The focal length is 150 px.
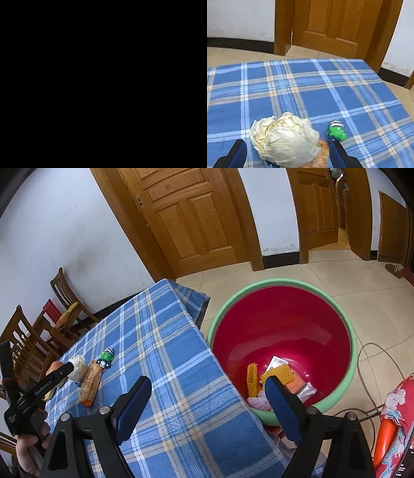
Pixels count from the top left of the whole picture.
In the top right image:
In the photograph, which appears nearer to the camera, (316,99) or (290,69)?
(316,99)

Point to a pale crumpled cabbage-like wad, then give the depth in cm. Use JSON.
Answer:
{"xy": [285, 148], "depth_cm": 11.2}

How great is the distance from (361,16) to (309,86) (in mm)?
1266

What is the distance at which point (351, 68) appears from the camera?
34.6 centimetres

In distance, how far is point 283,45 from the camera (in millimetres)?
1357

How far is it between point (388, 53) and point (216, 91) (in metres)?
1.324

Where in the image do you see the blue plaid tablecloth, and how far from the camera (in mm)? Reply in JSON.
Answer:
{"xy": [317, 92], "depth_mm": 261}

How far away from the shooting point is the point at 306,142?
0.119 meters

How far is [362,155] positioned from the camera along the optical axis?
7.08 inches

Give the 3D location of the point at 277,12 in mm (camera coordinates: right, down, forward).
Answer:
(-254, -597, 1148)

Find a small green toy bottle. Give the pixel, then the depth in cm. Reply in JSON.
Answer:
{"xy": [337, 132], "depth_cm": 18.2}

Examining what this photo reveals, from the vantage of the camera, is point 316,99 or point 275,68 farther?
point 275,68

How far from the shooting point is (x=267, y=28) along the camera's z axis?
1261 millimetres

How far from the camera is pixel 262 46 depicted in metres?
1.376

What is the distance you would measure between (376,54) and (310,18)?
0.683 meters

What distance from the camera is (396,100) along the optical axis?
0.941ft

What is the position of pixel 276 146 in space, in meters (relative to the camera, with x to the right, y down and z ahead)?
(-0.027, 0.050, 0.113)

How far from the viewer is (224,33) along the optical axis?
4.352 ft

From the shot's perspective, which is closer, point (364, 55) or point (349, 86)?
point (349, 86)

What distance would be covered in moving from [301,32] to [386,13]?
2.740 feet
